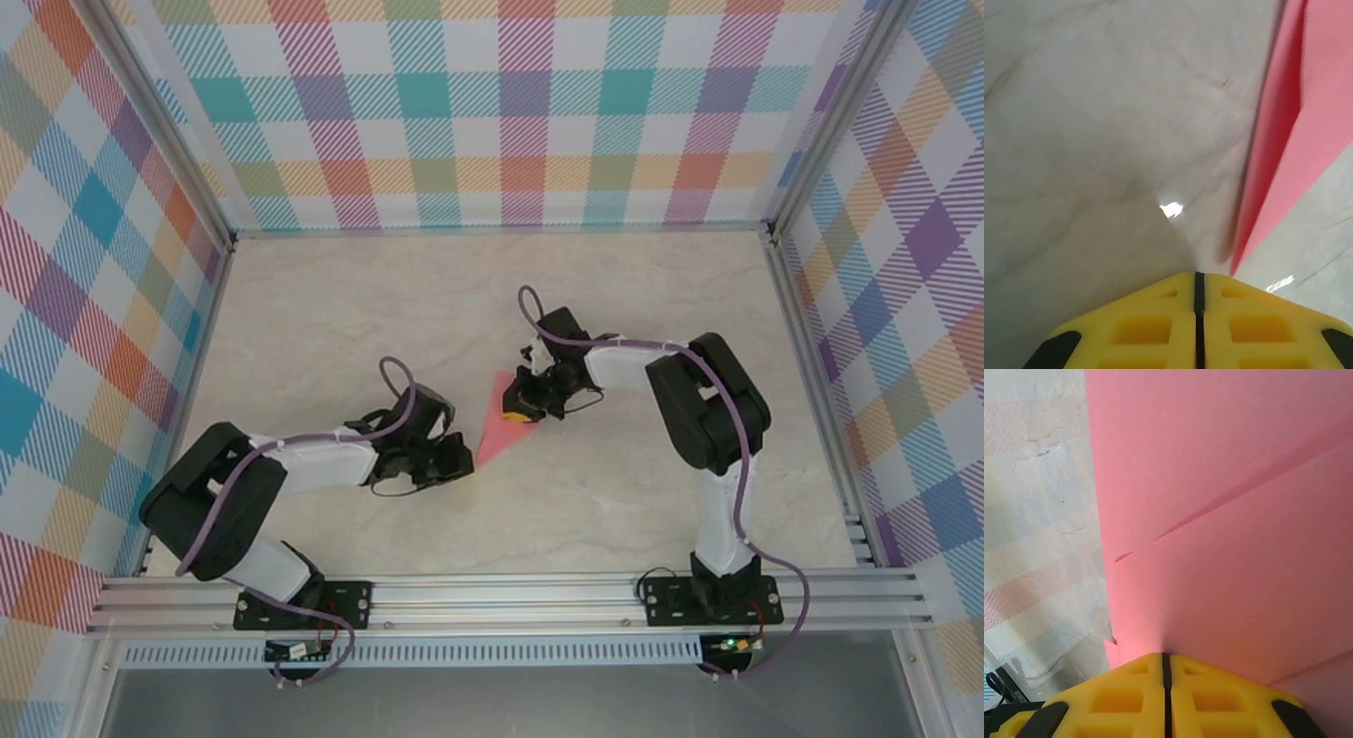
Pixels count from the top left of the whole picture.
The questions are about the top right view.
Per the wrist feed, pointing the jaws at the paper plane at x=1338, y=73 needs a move up.
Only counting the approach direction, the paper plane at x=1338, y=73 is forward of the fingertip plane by 3.8 cm.
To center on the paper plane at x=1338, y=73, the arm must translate right.
